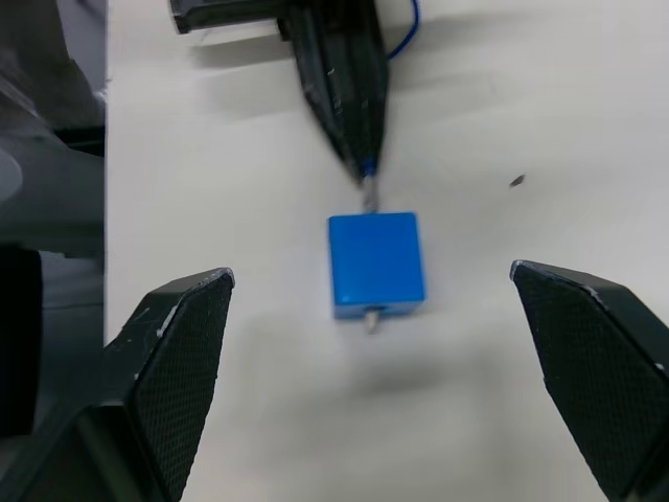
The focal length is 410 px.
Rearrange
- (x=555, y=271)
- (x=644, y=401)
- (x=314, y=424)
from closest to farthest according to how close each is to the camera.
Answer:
(x=644, y=401) → (x=555, y=271) → (x=314, y=424)

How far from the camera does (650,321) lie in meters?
0.066

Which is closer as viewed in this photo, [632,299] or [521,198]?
[632,299]

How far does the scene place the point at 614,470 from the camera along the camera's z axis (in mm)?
69

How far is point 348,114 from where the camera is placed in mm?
149

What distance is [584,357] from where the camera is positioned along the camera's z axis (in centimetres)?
7.4

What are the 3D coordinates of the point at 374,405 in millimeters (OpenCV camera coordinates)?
(13, 49, 128)

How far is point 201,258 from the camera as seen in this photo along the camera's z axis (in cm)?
14.9

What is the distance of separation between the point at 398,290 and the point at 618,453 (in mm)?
66

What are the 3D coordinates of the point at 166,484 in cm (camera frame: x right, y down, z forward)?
(-2.7, 3.7, 6.4)

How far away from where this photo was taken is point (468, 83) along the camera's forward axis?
0.590ft

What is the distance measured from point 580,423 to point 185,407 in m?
0.073

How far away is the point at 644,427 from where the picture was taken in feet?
0.200

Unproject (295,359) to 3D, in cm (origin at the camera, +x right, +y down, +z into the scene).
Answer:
(-1.3, 3.7, 13.5)

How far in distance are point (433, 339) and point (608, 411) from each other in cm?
6.9

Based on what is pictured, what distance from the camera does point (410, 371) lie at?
13.3cm

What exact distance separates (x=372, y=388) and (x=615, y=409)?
0.248 ft

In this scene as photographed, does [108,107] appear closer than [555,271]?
No

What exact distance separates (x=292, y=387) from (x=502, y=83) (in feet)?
0.508

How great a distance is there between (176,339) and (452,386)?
8.9cm

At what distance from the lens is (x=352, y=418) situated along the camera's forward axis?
0.126 m

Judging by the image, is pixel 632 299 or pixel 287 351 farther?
pixel 287 351

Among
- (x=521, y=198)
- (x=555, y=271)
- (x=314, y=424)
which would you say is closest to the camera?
(x=555, y=271)
